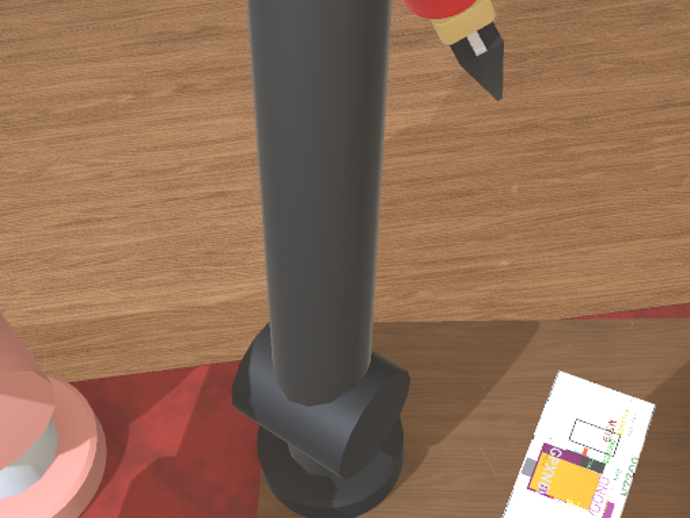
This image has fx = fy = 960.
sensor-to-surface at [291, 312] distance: 55.0 cm
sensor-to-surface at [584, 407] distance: 53.8 cm
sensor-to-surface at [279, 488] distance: 69.6 cm
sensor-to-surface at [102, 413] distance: 77.7 cm
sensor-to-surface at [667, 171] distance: 172.6 cm
